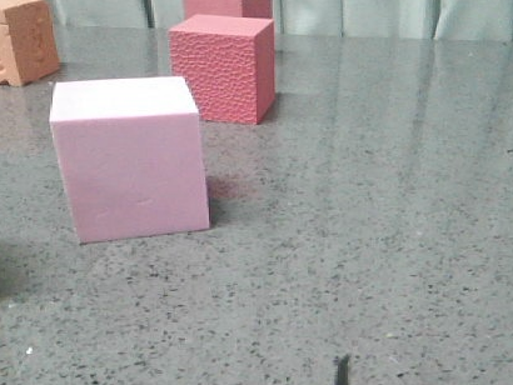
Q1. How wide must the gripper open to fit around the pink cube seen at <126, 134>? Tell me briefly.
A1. 6.1 centimeters or so.

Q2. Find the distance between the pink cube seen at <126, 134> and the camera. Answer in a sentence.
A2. Its depth is about 27.2 centimeters.

